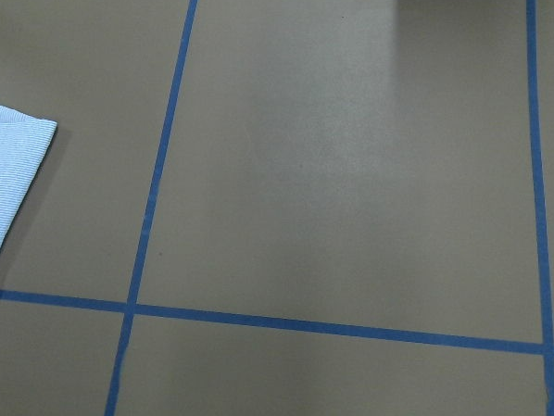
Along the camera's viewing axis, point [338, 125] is 47.0 cm out.
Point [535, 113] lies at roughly 45.7 cm from the camera.
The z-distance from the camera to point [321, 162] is 45.9 cm.
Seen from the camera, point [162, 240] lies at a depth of 44.8 cm.
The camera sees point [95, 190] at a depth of 47.0 cm.
